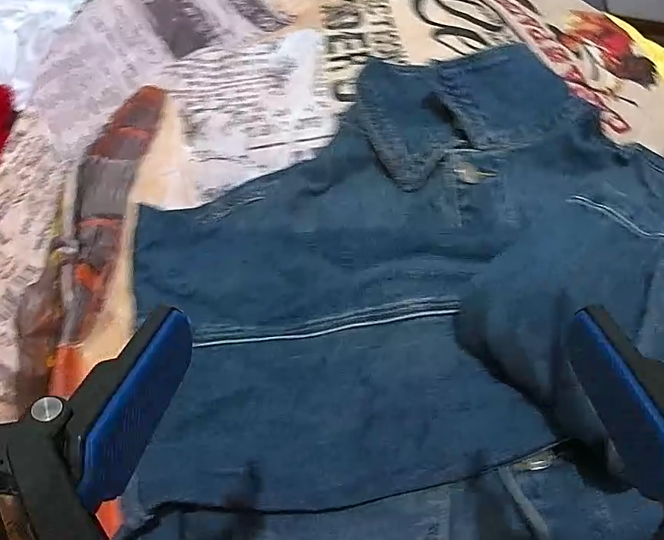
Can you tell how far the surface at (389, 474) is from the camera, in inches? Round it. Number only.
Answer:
9
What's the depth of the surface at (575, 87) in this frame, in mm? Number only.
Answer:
395
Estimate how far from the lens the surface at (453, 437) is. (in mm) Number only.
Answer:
231
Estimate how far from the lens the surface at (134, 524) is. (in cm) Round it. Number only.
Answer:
22
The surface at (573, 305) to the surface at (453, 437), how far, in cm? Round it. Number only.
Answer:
9
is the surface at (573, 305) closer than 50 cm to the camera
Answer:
yes
